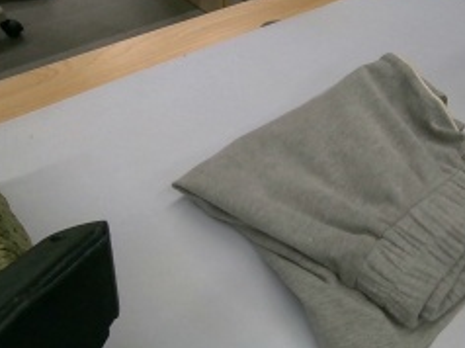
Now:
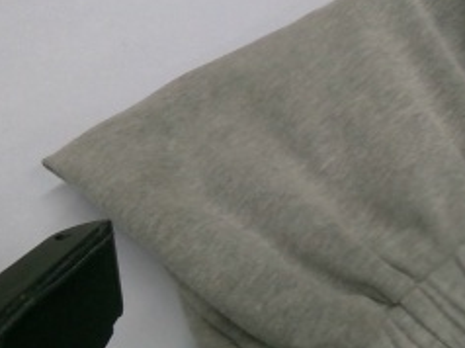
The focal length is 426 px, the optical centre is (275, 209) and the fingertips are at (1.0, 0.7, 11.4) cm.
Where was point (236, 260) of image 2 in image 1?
[295, 220]
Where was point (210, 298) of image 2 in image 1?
[283, 238]
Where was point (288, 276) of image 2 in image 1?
[323, 226]
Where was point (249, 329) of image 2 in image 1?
[306, 252]
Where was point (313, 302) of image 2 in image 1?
[338, 234]
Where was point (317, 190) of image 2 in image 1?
[331, 190]
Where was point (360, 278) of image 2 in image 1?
[360, 226]
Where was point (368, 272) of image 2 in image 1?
[364, 222]
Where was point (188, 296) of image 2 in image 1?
[268, 242]
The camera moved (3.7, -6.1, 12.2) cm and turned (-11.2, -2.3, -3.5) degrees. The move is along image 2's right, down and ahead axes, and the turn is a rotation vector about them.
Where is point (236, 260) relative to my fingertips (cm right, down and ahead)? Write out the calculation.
Match in image 1: (295, 220)
Lens distortion: small
With the camera's turn undone = (295, 220) rotated by (11.2, 2.3, 3.5) degrees = (314, 138)
Disparity in y = 138 - 260 = -122 px
Pixels from centre = 138 - 209 = -71 px
Depth = (focal length · move down - pixels from centre · move ahead) / disparity = (426 · (-6.1) - (-71) · 12.2) / (-122) = (-2598.6 - (-866.2)) / (-122) = -1732.4 / (-122) = 14.2 cm
Right of the camera = (x - centre x) · depth / focal length = (236 - 275) · 14.2 / 426 = -1.3 cm
Down from the camera = (y - centre y) · depth / focal length = (260 - 209) · 14.2 / 426 = 1.7 cm
Offset = (right, down, depth) - fingertips = (-1.3, 1.7, 14.2) - (1.0, 0.7, 11.4) = (-2.3, 1.0, 2.8) cm
Would closing now pinch that exact spot? no
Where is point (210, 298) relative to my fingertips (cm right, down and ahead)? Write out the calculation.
Match in image 1: (283, 238)
Lens distortion: small
With the camera's turn undone = (283, 238) rotated by (11.2, 2.3, 3.5) degrees = (301, 155)
Disparity in y = 155 - 298 = -143 px
Pixels from centre = 155 - 209 = -54 px
Depth = (focal length · move down - pixels from centre · move ahead) / disparity = (426 · (-6.1) - (-54) · 12.2) / (-143) = (-2598.6 - (-658.8)) / (-143) = -1939.8 / (-143) = 13.6 cm
Right of the camera = (x - centre x) · depth / focal length = (210 - 275) · 13.6 / 426 = -2.1 cm
Down from the camera = (y - centre y) · depth / focal length = (298 - 209) · 13.6 / 426 = 2.8 cm
Offset = (right, down, depth) - fingertips = (-2.1, 2.8, 13.6) - (1.0, 0.7, 11.4) = (-3.1, 2.1, 2.2) cm
Would closing now pinch that exact spot? no
